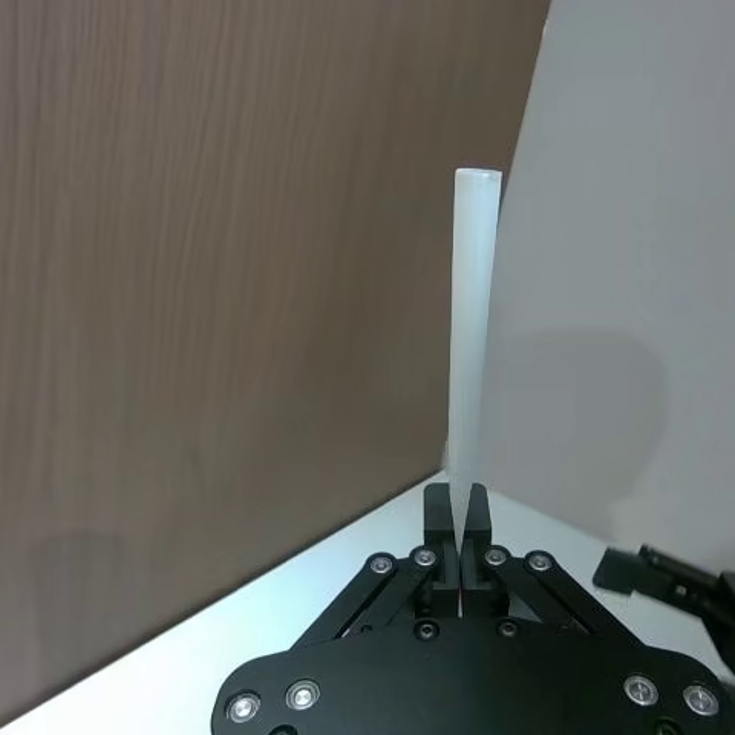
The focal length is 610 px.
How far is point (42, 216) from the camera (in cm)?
30.0
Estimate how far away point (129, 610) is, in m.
0.439
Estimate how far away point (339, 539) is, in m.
0.652
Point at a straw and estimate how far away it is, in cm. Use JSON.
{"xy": [472, 322], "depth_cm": 14.7}
